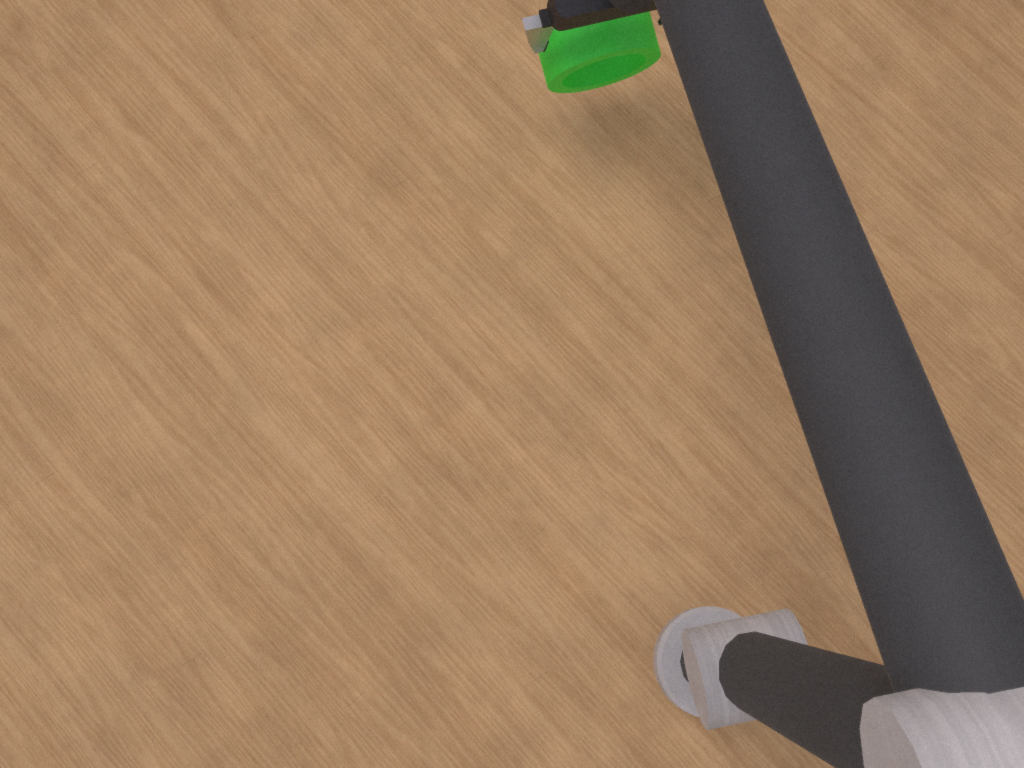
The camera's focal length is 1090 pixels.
The range from the camera to pixel 673,128 is 114.0 cm.
The distance from the camera to pixel 910,61 is 115.5 cm.
From pixel 711,596 to pixel 673,128 it is 48.1 cm.
From the camera, pixel 603,432 is more distant than pixel 842,223 by 55.4 cm.
Measured from the camera, pixel 669,212 is 112.0 cm away.
Seen from the camera, pixel 711,596 lies at a depth of 103.5 cm.
From where the picture was taken, pixel 109,218 is about 112.2 cm away.
